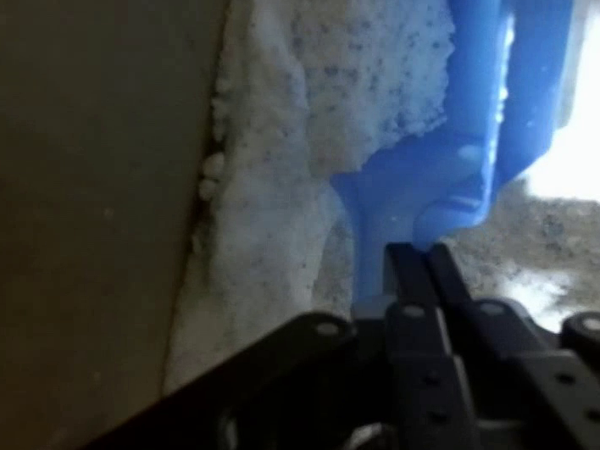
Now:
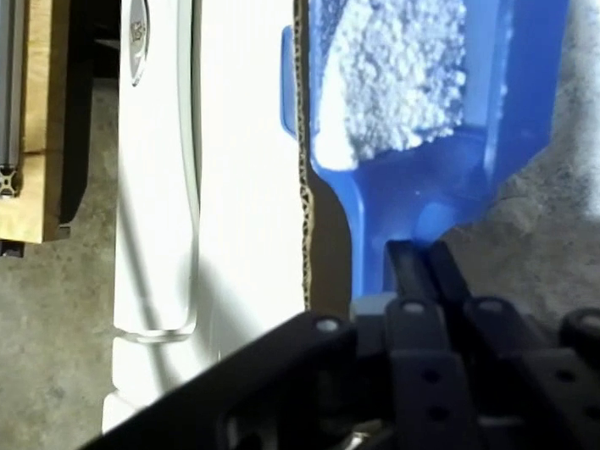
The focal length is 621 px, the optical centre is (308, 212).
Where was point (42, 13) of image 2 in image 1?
out of view
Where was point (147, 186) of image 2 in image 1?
out of view
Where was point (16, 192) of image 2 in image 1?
out of view
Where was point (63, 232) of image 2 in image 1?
out of view
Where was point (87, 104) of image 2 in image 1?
out of view
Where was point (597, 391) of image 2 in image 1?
on the gripper
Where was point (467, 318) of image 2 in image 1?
on the gripper
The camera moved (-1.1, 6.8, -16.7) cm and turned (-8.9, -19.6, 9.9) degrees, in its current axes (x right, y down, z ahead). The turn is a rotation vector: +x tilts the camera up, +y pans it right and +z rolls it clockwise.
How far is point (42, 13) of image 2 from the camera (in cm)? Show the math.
Match in image 1: out of view, so can't triangulate
Depth by eye ≈ 62.1 cm
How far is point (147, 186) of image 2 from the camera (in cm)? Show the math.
Match in image 1: out of view, so can't triangulate
Depth by eye ≈ 54.9 cm
